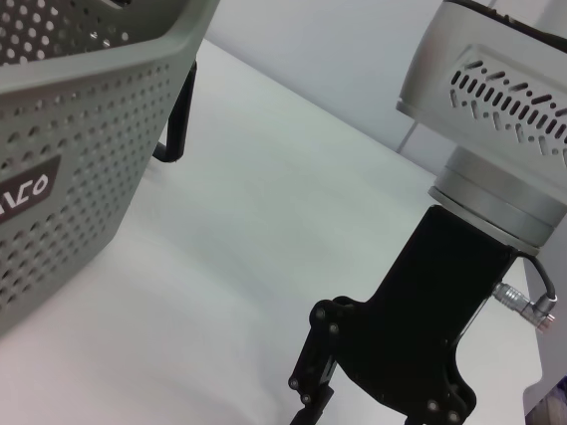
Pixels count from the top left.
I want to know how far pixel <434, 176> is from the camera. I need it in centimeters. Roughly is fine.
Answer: About 86 cm.
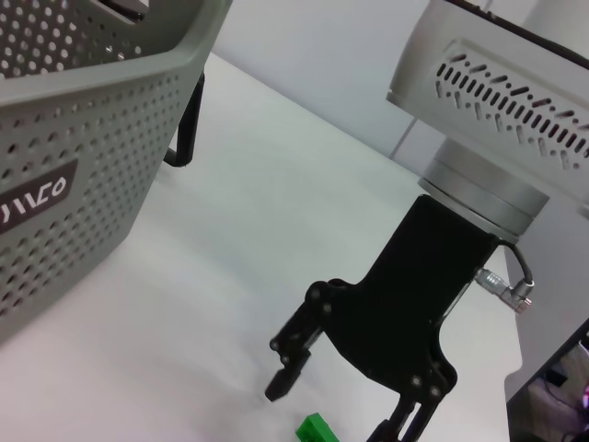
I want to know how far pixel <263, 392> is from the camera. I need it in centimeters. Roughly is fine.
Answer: About 34 cm.
